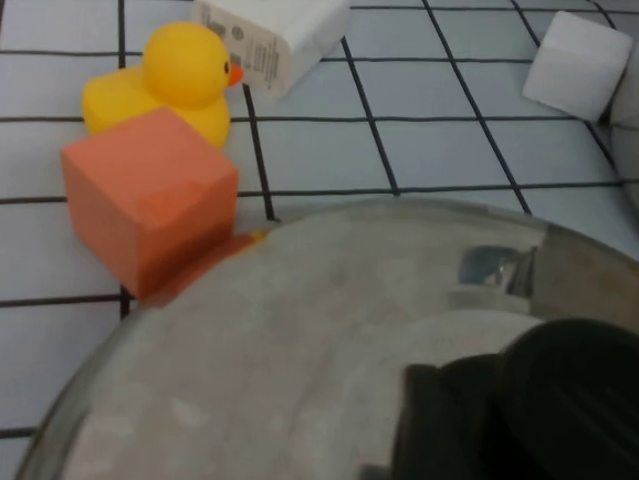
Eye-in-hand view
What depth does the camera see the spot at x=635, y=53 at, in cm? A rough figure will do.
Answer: 28cm.
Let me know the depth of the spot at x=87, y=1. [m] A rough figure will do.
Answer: 0.33m.
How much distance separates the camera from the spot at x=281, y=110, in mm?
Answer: 298mm.
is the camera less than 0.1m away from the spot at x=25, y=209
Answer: Nope.
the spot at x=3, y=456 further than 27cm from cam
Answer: Nope.
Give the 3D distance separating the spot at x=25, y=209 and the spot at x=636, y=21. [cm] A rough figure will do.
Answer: 34cm.
